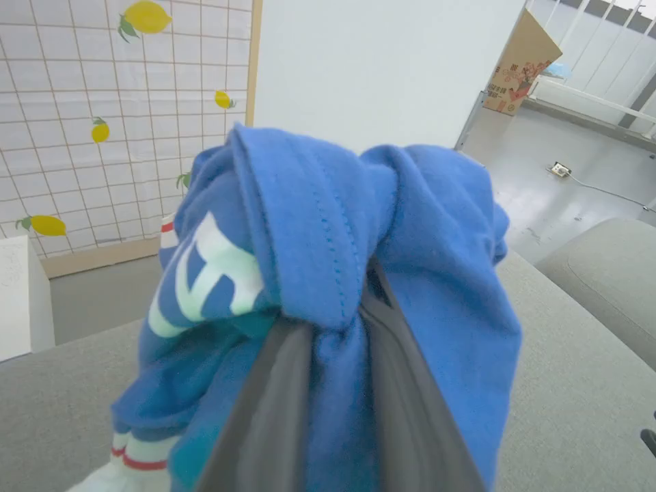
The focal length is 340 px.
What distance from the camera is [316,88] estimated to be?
3.200 feet

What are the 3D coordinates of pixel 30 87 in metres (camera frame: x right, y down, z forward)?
(-0.483, -0.257, 0.508)

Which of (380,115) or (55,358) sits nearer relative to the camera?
(55,358)

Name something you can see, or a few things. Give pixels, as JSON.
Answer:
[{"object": "white lettering", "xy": [206, 273]}]

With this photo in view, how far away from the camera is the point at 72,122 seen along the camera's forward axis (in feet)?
1.88

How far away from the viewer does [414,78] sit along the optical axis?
1.13m

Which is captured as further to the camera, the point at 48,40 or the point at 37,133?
the point at 37,133

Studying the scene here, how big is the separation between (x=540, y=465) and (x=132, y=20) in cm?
82.7

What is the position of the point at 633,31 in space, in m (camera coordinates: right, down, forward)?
(2.458, -1.724, 2.461)

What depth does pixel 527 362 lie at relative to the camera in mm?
440

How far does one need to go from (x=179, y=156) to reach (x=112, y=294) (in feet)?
1.19

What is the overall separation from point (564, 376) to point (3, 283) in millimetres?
907

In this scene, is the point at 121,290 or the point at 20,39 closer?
the point at 20,39

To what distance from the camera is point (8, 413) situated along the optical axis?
26.7 cm

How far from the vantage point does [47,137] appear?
0.57 metres

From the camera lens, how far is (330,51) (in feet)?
3.02

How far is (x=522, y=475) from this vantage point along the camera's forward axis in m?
0.33

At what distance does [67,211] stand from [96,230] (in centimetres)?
7.5
